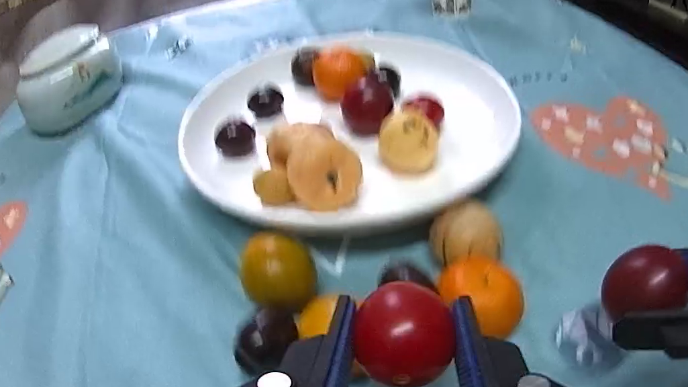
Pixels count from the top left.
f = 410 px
Q: Determine whether the bright red fruit is narrower than 7 cm. Return a boolean.
A: True
Q: depth of the bright red fruit
Answer in centimetres.
A: Looks like 10.5 cm.
Q: Work out how far the bright red fruit at pixel [403, 334] is from the worktop at pixel [67, 313]. Answer in centimetres.
A: They're about 22.1 cm apart.
